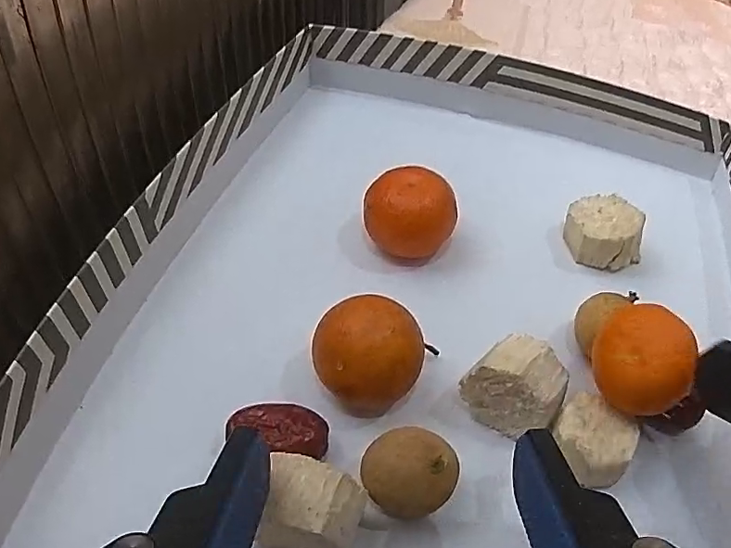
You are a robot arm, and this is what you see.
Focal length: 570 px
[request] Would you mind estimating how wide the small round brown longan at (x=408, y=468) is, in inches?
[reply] 0.9in
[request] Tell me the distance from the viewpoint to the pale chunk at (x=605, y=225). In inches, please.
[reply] 8.0in
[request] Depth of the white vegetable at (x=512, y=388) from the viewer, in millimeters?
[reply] 152mm
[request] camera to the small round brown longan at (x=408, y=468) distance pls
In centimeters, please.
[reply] 13.6cm
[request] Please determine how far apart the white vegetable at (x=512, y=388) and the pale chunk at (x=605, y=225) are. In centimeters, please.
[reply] 8.8cm
